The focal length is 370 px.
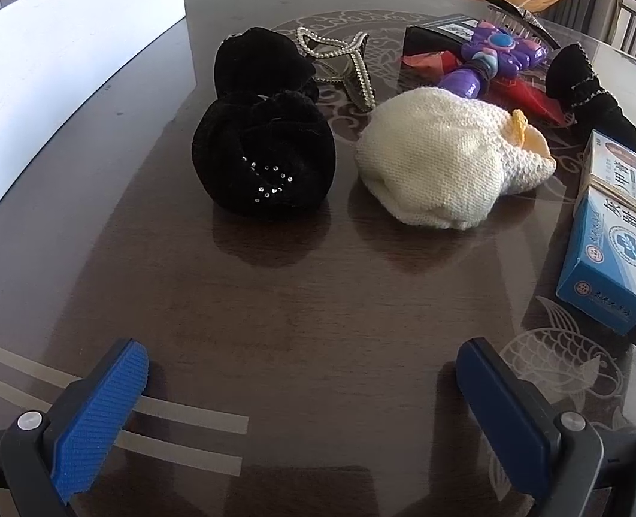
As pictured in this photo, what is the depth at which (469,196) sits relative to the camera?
0.433 ft

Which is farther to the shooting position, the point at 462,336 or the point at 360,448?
the point at 462,336

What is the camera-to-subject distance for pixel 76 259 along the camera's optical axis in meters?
0.14

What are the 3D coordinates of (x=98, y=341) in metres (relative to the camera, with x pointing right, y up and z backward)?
(-0.083, -0.033, -0.121)

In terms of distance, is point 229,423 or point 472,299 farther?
point 472,299

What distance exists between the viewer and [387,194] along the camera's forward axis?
0.15 meters

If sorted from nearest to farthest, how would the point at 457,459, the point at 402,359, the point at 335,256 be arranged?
the point at 457,459
the point at 402,359
the point at 335,256

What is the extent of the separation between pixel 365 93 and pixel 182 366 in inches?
7.40

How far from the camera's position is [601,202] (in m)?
0.14

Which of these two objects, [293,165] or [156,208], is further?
[156,208]

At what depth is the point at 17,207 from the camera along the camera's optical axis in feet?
0.54

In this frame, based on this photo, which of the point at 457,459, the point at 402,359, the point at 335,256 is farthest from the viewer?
the point at 335,256

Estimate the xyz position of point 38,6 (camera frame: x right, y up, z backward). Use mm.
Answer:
(-179, 161, -143)

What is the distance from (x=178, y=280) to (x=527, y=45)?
0.28 meters

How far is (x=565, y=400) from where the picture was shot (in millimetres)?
112

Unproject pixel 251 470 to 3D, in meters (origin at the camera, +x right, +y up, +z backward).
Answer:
(-0.020, -0.066, -0.099)

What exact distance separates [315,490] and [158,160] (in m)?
0.18

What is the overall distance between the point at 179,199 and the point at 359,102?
129 mm

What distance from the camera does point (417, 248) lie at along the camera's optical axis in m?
0.15

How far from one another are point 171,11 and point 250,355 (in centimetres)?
39.2

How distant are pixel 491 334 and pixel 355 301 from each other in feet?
0.18

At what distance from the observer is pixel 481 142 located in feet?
0.45

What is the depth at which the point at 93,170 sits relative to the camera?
0.594 ft
